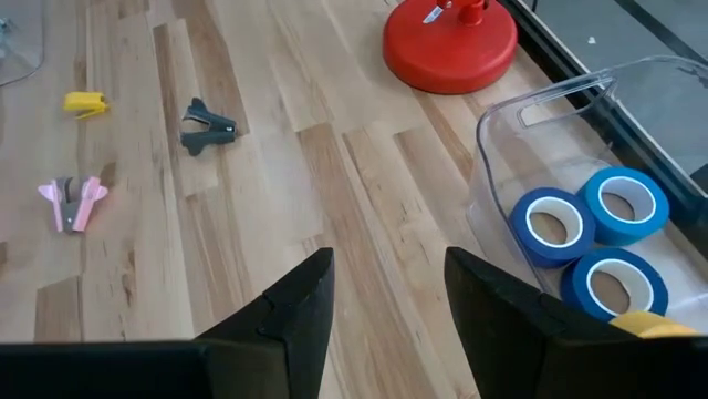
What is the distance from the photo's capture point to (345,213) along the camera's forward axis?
330mm

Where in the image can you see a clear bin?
[531,105]

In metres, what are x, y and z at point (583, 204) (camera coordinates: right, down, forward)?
(0.178, 0.004, 0.283)

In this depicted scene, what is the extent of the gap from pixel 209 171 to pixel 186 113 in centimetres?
6.7

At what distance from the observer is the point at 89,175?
37.3 centimetres

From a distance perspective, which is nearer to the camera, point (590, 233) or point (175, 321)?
point (590, 233)

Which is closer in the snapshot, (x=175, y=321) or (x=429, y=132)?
(x=175, y=321)

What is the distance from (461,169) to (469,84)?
0.10 meters

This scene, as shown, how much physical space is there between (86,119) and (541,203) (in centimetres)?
48.8

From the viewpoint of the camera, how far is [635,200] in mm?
295

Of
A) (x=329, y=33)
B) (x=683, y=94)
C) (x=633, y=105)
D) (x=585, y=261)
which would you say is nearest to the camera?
(x=585, y=261)

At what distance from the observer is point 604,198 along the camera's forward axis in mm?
304

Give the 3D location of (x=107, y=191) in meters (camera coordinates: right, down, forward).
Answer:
(-0.257, -0.009, 0.361)

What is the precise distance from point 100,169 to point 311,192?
0.765 ft

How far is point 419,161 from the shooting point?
0.35 m

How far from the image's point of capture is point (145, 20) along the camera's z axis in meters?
0.48

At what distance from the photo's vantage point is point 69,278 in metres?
0.32

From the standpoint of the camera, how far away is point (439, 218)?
0.32 meters
